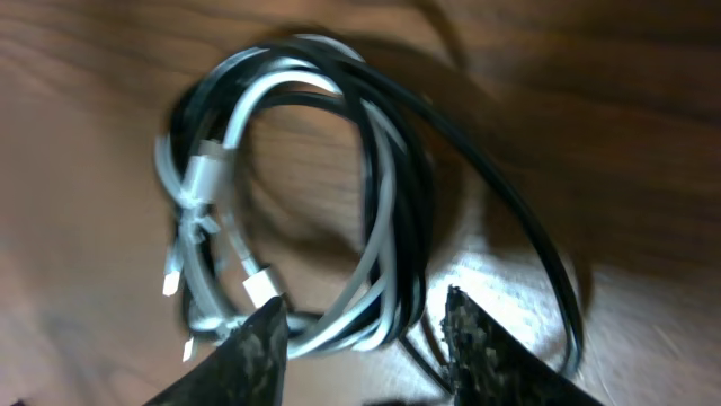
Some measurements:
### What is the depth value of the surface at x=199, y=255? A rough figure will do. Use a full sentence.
The distance from the camera to the surface at x=199, y=255 comes out to 0.14 m.

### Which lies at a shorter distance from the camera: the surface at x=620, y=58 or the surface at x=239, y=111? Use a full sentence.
Of the two, the surface at x=620, y=58 and the surface at x=239, y=111, the one nearest the camera is the surface at x=620, y=58.

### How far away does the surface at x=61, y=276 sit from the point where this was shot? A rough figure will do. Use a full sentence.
The camera is separated from the surface at x=61, y=276 by 0.29 m.

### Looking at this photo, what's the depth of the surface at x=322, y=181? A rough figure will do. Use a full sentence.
The scene depth at the surface at x=322, y=181 is 0.14 m.

